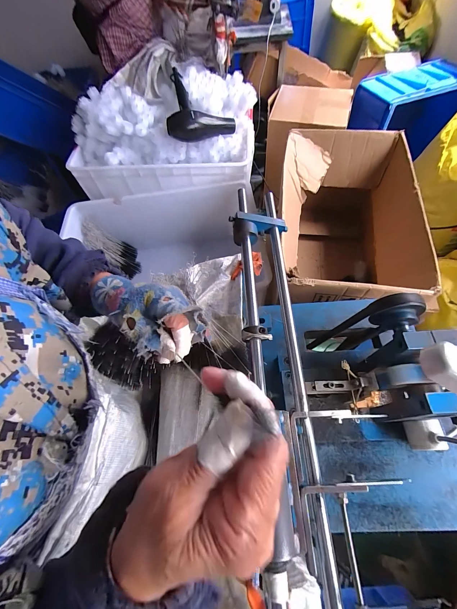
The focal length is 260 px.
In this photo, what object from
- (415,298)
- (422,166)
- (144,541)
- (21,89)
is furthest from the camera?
(21,89)

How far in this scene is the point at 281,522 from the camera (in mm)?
236

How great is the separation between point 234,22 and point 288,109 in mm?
370

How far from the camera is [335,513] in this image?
334 mm

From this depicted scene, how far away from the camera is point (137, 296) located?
262mm

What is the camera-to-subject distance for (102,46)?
1045 mm

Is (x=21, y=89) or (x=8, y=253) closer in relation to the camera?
(x=8, y=253)

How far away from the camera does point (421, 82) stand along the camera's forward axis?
0.974 meters

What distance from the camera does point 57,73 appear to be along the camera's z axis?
1.908 metres

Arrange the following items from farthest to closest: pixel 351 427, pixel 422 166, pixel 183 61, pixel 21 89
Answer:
pixel 21 89 > pixel 183 61 > pixel 422 166 > pixel 351 427

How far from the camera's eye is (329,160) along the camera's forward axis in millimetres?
773

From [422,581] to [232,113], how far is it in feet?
5.057

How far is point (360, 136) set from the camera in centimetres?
75.4

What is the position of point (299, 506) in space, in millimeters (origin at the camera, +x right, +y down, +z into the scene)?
(68, 194, 251)

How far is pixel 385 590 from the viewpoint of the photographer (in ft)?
1.668

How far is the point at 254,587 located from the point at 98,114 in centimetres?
119.7

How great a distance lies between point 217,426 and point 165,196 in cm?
87.9

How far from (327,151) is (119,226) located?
2.413 ft

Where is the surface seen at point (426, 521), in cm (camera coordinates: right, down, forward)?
(24.7, 27.1, 32.6)

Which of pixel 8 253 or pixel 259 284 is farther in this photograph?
pixel 259 284

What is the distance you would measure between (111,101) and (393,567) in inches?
67.17

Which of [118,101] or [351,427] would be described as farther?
[118,101]

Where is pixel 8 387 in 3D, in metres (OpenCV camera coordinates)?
(-0.150, 0.056, 0.178)
